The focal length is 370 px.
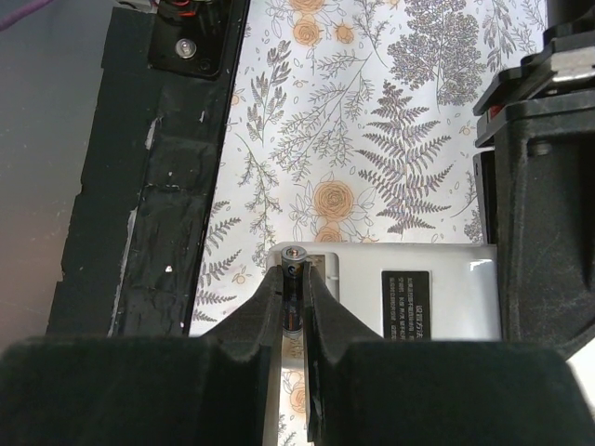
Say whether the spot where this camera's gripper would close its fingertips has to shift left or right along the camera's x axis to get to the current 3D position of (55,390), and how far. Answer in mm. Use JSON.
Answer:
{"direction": "left", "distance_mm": 20}

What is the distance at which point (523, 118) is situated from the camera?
0.310ft

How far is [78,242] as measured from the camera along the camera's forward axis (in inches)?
12.99

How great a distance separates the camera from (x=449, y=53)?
1.255ft

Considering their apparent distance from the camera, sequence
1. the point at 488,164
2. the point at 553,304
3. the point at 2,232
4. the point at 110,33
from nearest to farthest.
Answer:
1. the point at 553,304
2. the point at 488,164
3. the point at 2,232
4. the point at 110,33

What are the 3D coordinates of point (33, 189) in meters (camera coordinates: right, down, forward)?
(-0.242, -0.035, 0.331)

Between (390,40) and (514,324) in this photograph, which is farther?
(390,40)

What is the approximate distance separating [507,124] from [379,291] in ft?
0.227

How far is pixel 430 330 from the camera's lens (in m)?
0.131

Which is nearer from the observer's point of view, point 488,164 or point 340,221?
point 488,164

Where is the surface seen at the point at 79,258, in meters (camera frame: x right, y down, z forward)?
(-0.198, 0.029, 0.329)

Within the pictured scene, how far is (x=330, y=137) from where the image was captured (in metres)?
0.361

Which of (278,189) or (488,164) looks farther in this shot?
(278,189)

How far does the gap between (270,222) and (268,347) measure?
0.918ft

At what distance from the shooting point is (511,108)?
0.096 metres

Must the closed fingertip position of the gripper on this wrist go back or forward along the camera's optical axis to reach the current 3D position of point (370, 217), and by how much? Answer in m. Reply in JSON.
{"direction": "forward", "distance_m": 0.208}

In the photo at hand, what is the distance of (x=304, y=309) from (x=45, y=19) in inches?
16.24

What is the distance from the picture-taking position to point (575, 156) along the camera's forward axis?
0.103 meters

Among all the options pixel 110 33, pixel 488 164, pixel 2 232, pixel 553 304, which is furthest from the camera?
pixel 110 33

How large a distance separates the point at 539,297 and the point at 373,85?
0.307 metres

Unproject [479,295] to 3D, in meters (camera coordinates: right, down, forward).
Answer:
(0.063, 0.023, 0.125)

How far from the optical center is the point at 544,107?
0.303 ft

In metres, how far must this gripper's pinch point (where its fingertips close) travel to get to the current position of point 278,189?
0.211

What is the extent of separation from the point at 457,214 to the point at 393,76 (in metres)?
0.155

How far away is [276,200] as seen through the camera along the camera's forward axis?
0.351 m

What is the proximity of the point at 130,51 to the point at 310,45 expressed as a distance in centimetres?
17.6

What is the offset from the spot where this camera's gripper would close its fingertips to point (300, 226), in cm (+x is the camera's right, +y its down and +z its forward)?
(0.4, -2.0, 20.1)
